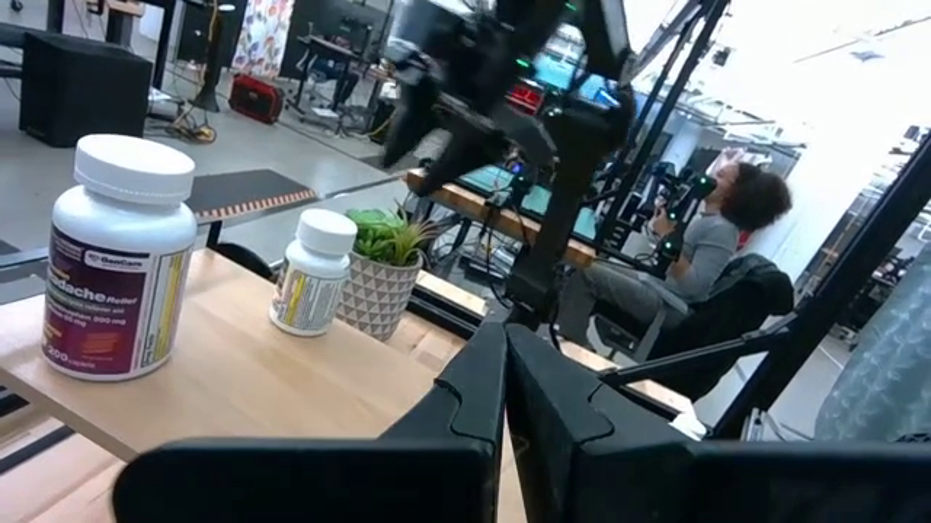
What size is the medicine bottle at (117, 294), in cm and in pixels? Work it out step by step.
Physical span ≈ 13.7 cm
Opposite edges: (110, 381), (132, 136)
Apparent span = √((132 − 110)² + (381 − 136)²) = 246 px
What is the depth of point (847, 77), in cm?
418.2
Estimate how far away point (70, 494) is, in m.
0.347
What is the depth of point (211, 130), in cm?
387.5
